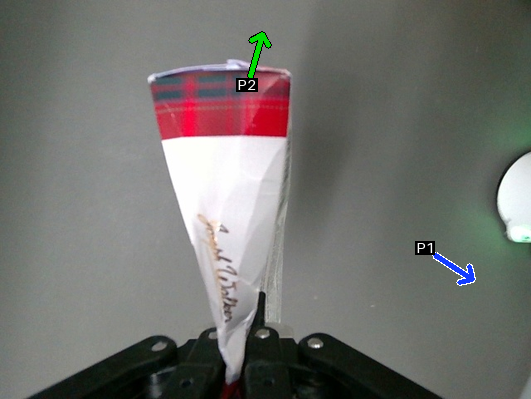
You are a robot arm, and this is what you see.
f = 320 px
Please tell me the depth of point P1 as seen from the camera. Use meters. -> About 0.608m.
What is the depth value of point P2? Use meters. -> About 0.466m.
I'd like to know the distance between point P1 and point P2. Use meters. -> About 0.575m.
